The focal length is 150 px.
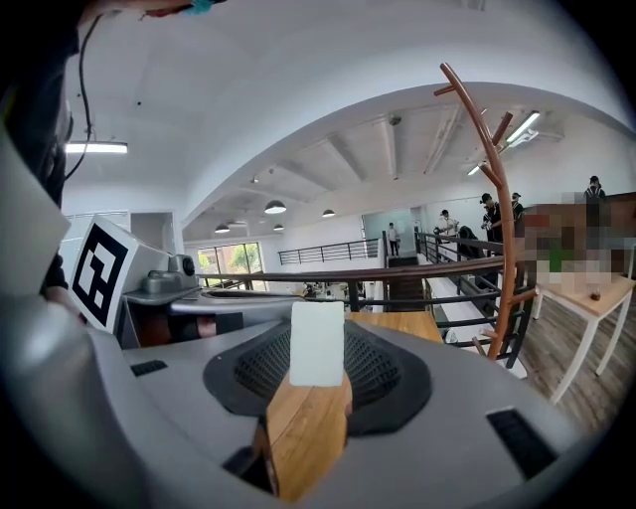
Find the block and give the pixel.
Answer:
(316, 343)

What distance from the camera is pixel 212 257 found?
5.551 meters

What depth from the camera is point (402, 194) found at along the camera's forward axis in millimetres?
5376

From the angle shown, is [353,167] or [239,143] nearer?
[239,143]

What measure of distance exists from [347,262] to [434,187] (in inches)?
187.28

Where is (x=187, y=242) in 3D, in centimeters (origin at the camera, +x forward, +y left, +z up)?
(424.4, 460.2, 28.1)

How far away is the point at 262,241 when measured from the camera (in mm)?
6833

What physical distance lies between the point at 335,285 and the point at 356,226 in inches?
104.95

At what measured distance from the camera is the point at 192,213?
2.138 metres

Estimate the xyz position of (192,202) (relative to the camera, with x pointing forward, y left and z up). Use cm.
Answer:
(203.2, 214.9, 81.0)

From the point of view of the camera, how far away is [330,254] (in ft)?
22.168

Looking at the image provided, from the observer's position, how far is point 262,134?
1146 mm

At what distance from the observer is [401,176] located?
5186 millimetres

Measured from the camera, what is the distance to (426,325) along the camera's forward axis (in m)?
0.585

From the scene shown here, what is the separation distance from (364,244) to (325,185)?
290.1 centimetres

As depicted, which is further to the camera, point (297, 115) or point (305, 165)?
point (305, 165)

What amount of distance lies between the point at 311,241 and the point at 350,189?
113.34 inches

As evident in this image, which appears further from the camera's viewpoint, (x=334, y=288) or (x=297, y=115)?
(x=334, y=288)
